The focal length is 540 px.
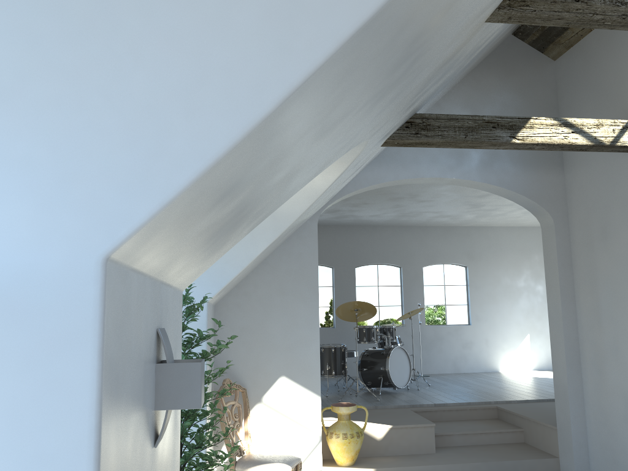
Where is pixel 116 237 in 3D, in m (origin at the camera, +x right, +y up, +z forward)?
(-0.35, 0.00, 0.96)

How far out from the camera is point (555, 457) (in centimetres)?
579

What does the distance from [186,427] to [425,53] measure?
243 cm

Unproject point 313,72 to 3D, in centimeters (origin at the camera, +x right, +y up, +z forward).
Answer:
(0, 30, 100)

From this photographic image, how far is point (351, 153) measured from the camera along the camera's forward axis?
351 cm

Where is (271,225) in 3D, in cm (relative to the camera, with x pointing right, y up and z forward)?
(-32, 7, 408)

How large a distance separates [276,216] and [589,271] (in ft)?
11.4

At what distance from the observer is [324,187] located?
3.90 metres

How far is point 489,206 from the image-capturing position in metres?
9.12

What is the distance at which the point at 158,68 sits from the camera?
3.16ft

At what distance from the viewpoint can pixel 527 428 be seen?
21.0 feet

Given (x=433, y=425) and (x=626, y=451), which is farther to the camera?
(x=433, y=425)

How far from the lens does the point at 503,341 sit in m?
11.0

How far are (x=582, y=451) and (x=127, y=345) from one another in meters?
5.74

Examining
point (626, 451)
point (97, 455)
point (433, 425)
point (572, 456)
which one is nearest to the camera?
point (97, 455)

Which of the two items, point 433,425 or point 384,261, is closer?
point 433,425

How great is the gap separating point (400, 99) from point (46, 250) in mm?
2015

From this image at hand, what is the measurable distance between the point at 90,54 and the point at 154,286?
2.36 ft

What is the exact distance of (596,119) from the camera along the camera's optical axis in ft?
15.3

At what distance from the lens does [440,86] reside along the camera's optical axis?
13.6 ft

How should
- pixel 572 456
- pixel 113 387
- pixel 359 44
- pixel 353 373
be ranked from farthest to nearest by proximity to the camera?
pixel 353 373 > pixel 572 456 > pixel 359 44 > pixel 113 387

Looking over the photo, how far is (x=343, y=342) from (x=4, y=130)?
9.90m

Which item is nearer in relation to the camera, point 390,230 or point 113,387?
point 113,387
